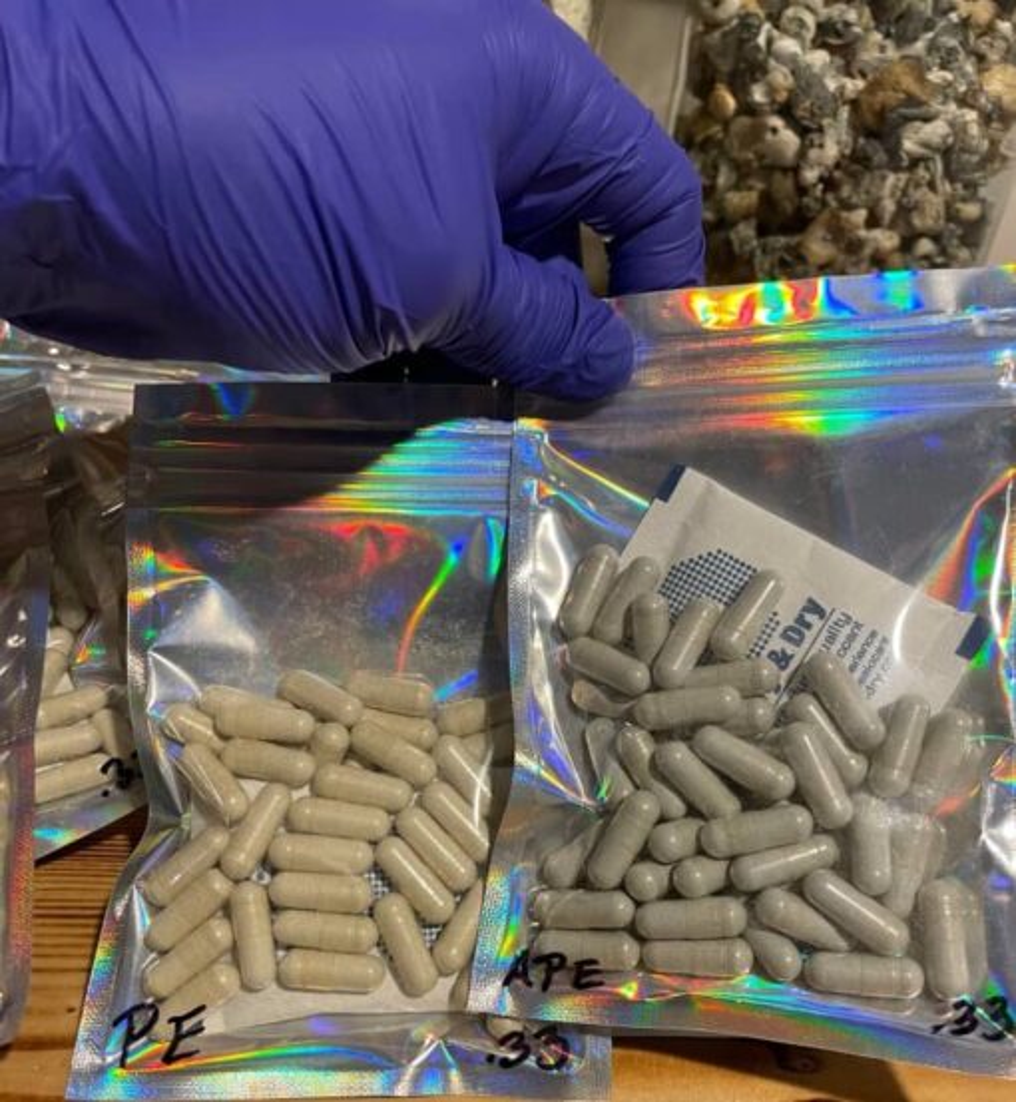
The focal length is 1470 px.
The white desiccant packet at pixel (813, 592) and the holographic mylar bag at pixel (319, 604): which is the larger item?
The holographic mylar bag.
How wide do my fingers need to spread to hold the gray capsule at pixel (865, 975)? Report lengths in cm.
~0.7 centimeters.
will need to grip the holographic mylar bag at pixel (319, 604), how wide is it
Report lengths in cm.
~7.0 centimeters.
